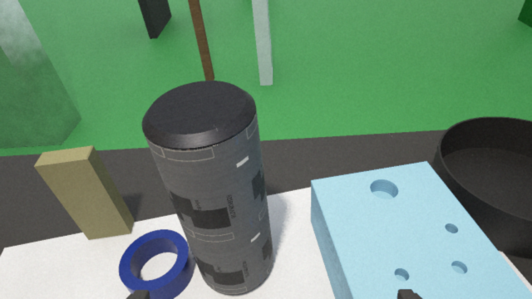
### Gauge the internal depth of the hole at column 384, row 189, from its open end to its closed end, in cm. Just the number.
1.2

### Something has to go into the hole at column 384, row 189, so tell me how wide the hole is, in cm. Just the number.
1.8

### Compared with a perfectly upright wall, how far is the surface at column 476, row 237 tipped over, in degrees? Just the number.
90

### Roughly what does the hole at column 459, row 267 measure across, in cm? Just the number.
0.8

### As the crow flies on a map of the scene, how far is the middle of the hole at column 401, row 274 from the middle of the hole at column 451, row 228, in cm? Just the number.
4.6

